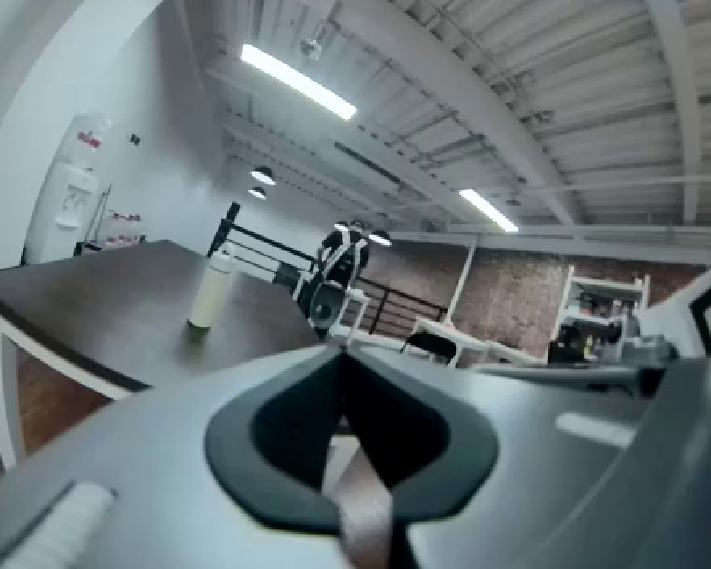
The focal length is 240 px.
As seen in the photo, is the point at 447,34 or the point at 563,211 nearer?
the point at 447,34

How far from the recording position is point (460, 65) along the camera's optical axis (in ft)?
4.337

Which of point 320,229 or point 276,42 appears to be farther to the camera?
point 320,229

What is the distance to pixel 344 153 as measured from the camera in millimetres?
3204

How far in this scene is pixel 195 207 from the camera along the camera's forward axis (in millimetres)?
4173

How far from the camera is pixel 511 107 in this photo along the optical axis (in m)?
1.588

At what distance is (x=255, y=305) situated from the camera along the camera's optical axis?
0.878 meters

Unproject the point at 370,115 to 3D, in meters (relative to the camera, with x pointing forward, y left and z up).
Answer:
(2.473, -0.206, 2.020)

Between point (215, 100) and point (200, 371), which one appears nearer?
point (200, 371)

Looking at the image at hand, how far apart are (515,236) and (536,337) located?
65.57 inches

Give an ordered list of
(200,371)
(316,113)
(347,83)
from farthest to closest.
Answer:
(316,113) > (347,83) > (200,371)

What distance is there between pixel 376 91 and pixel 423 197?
7.840 ft

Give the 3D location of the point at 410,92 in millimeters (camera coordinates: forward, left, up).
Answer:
(1894, -580, 1845)

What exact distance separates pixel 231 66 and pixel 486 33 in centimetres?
283.6

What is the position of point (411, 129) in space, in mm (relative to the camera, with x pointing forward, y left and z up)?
(2497, -711, 1818)

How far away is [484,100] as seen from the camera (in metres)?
1.490

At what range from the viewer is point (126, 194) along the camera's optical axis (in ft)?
6.371

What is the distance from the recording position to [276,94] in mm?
2315

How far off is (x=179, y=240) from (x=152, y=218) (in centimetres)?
157.2

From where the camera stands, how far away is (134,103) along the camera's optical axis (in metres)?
1.290

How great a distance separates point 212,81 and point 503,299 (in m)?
5.481

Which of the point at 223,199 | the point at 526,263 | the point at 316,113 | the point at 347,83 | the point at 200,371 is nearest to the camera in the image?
the point at 200,371

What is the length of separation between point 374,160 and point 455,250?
2550mm
